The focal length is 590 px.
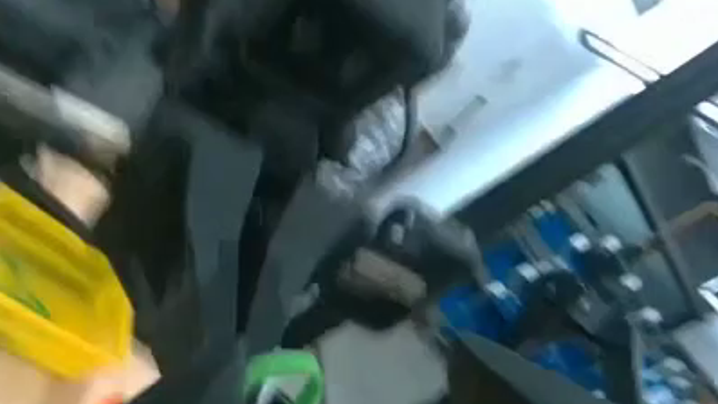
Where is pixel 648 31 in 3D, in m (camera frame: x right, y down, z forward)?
(1.884, -1.106, 4.136)

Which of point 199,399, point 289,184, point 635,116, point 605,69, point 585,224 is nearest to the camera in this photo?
point 199,399

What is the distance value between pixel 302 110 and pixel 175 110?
0.148 ft

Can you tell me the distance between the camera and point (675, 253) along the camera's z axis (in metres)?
5.009

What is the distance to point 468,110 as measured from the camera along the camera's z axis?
4.650 m

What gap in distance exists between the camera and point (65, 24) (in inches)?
6.10

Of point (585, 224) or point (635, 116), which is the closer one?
point (635, 116)

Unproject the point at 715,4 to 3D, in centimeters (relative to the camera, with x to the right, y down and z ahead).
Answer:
(211.4, -116.8, 381.6)

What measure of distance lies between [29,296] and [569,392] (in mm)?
522

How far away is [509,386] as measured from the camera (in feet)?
0.269

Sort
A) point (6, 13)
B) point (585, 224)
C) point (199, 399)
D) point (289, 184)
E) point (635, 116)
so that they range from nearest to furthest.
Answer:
point (199, 399), point (6, 13), point (289, 184), point (635, 116), point (585, 224)

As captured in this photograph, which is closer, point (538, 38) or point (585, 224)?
point (538, 38)

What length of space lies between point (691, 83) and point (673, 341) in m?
5.068

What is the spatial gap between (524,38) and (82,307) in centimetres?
433.6

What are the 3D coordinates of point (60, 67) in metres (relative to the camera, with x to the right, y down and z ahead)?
(-0.085, -0.038, 0.162)

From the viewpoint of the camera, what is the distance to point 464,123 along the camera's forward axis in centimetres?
468.5

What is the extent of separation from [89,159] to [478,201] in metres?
0.441

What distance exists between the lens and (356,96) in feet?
0.620

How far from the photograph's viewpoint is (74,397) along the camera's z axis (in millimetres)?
469

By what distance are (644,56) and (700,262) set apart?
6.232 ft

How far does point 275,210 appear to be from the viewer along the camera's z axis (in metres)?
0.177

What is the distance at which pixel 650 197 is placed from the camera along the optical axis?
509.6 centimetres

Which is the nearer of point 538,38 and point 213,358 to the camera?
point 213,358
